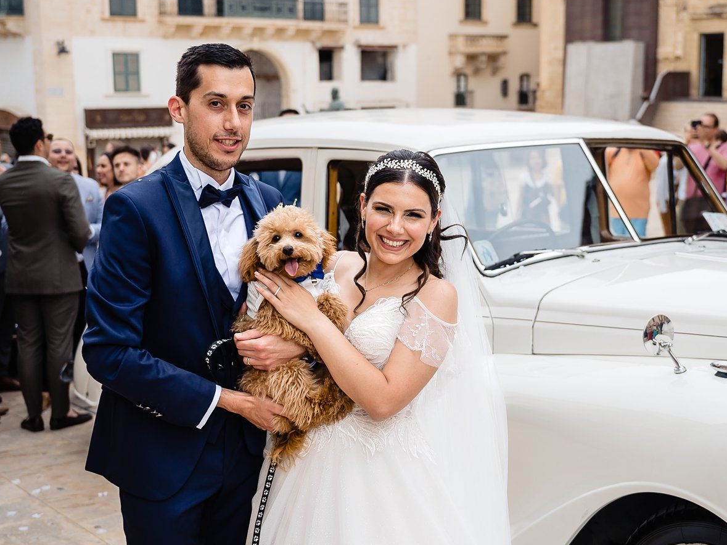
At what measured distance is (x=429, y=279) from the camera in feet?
9.70

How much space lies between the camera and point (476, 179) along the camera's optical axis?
431 cm

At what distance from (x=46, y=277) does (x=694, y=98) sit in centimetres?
2746

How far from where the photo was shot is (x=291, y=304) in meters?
2.71

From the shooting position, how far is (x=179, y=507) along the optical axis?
2.73 metres

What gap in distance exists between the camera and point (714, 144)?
32.5ft

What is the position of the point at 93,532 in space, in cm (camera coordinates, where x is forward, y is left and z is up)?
(531, 146, -141)

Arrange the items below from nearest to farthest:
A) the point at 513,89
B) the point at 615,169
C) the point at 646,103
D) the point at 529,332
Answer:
the point at 529,332
the point at 615,169
the point at 646,103
the point at 513,89

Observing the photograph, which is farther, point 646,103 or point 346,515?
point 646,103

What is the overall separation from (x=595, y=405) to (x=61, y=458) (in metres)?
4.39

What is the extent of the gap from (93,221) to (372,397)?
6215mm

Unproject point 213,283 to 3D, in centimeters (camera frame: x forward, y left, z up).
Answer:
(279, 43, -3)

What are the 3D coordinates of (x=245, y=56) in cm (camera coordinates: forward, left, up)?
(287, 35, 64)

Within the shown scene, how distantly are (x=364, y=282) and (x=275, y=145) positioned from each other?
6.56 feet

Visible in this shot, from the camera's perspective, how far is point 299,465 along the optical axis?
2869 millimetres

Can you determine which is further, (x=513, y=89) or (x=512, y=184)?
(x=513, y=89)

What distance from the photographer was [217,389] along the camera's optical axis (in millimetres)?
2690

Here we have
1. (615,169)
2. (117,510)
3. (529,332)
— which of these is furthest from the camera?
(117,510)

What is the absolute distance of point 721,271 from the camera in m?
4.13

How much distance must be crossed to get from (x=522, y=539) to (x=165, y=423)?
1.55 m

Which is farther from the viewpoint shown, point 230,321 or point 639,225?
point 639,225

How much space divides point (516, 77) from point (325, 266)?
45857mm

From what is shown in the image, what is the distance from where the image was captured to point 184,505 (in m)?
2.74
